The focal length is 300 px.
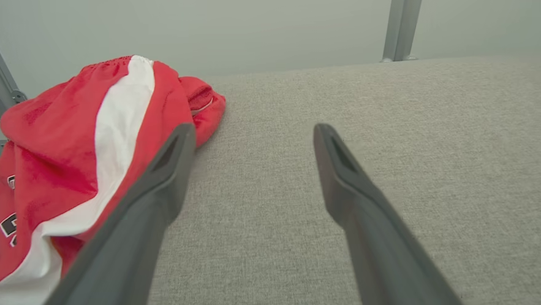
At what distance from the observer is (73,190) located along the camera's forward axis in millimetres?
198

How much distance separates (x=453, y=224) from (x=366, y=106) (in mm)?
155

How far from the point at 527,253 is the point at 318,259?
0.132m

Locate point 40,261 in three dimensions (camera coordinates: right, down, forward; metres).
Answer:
(-0.130, 0.062, 0.164)

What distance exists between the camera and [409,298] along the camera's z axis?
0.060 m

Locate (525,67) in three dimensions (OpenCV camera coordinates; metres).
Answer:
(0.346, -0.115, 0.413)

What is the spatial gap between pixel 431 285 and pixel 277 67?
73.0cm

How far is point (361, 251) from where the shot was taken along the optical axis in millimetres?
72

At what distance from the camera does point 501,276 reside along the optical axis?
7.77 inches

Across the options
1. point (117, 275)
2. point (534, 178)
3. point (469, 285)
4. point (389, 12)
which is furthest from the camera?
point (389, 12)

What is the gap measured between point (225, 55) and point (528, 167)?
0.616 metres

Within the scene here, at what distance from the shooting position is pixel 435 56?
2.557 feet

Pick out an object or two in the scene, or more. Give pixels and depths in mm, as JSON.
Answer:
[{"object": "garment", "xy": [79, 164], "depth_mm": 200}]

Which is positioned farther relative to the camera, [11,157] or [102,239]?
[11,157]

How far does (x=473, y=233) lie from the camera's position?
0.713 feet

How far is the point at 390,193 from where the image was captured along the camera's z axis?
0.245 meters

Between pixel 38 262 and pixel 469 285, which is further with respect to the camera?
pixel 469 285

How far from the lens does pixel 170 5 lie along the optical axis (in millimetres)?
632
